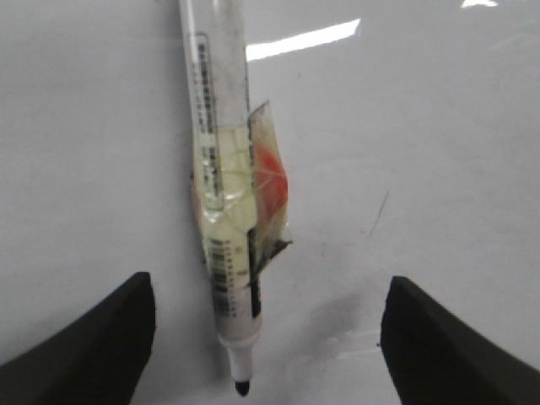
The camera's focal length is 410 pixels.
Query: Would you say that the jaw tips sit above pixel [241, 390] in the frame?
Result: yes
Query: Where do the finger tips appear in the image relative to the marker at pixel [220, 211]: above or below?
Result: below
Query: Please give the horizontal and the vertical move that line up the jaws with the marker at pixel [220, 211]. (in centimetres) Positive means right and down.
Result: -1.3, -2.6
